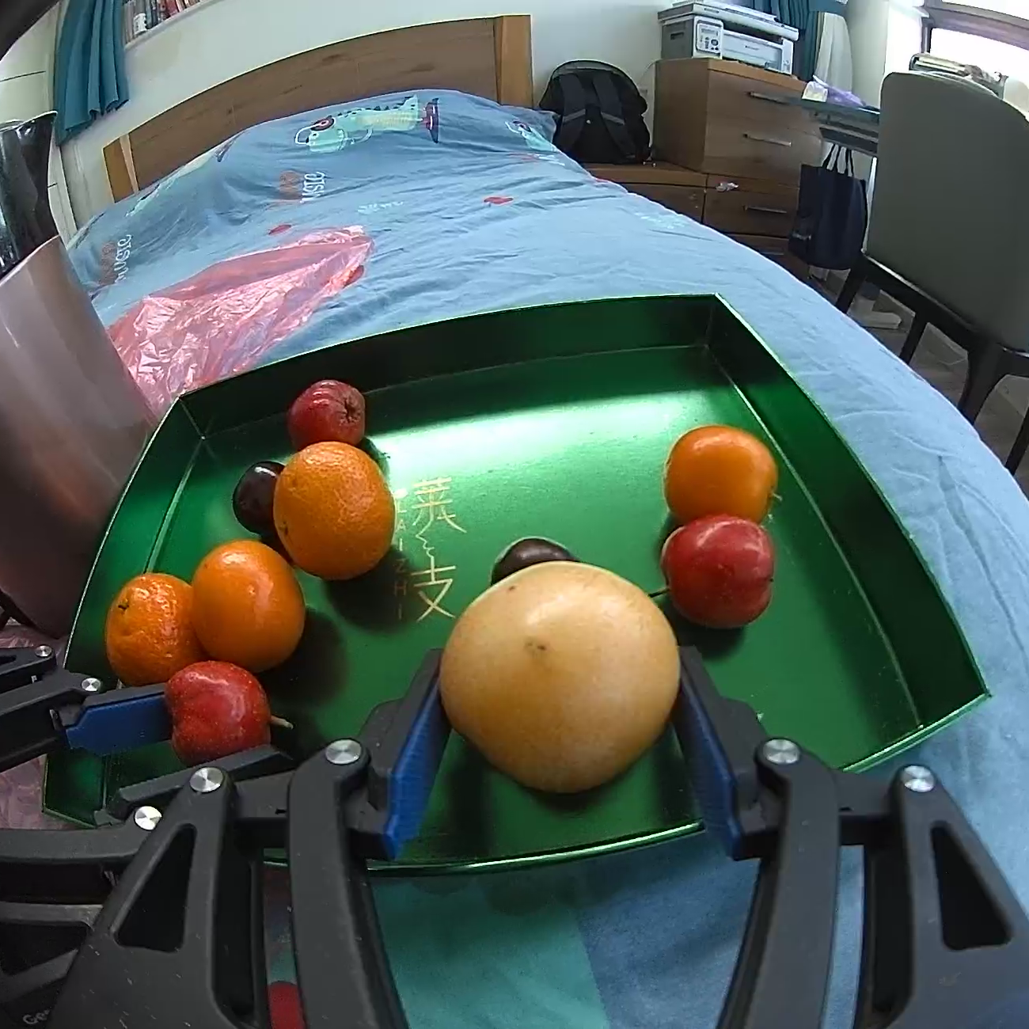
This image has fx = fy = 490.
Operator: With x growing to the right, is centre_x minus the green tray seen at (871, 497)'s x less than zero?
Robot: yes
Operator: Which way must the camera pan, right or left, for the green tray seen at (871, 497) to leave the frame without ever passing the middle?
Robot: left
